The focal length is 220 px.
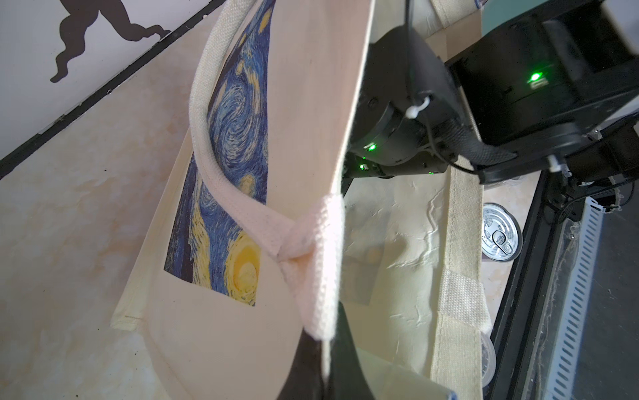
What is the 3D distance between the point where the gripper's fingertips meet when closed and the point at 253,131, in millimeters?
131

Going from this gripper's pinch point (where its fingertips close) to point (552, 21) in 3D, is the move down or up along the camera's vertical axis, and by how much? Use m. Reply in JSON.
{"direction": "up", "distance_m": 0.142}

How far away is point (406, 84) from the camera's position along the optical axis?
0.369 ft

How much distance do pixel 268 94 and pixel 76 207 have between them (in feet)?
1.145

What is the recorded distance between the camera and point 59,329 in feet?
0.888

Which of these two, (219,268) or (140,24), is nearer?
(219,268)

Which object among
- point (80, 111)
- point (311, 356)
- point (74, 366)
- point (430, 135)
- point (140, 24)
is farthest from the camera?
point (140, 24)

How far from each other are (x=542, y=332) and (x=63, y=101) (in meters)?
0.822

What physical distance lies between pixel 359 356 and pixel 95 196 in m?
0.397

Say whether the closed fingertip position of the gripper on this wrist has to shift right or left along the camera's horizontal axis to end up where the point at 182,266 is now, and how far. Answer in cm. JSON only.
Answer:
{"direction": "left", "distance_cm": 12.9}

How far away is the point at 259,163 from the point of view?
0.158m

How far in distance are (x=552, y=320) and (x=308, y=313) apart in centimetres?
48.7

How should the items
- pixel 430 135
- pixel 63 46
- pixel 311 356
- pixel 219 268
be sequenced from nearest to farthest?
pixel 311 356
pixel 430 135
pixel 219 268
pixel 63 46

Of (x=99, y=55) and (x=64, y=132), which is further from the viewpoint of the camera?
(x=99, y=55)

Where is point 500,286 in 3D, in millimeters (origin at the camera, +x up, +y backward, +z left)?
(-143, -359, -289)

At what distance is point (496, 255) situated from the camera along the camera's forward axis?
0.964 ft

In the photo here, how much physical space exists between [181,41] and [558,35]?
51.7 centimetres

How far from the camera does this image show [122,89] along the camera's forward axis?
0.369 m

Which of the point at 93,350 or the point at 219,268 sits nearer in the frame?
the point at 219,268

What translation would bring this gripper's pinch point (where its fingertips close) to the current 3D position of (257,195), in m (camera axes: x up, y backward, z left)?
(0.049, -0.057, 0.044)

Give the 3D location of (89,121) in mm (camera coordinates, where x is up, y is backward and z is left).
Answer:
(103, -347, 361)

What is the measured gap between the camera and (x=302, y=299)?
7.7 cm

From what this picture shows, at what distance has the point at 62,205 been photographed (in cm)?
30.8

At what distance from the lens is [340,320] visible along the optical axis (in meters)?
0.082

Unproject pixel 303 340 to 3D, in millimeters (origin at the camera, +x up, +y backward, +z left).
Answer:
(-45, -72, 6)

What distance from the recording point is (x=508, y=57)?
0.453 ft

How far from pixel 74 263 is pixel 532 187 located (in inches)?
29.33
